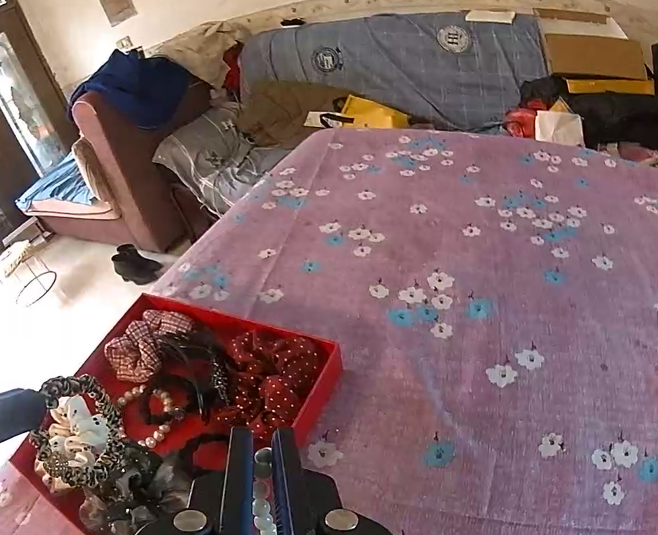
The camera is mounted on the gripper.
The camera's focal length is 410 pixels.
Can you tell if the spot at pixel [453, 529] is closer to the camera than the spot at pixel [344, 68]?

yep

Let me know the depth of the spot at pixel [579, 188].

Roughly 51.0 centimetres from the viewpoint.

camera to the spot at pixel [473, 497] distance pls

Approximately 24.5 centimetres.

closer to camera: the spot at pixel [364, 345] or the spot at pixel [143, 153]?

the spot at pixel [364, 345]

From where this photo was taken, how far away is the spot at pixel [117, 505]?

22.3 centimetres from the camera.

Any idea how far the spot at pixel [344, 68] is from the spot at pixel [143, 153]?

It's about 97.3 centimetres.

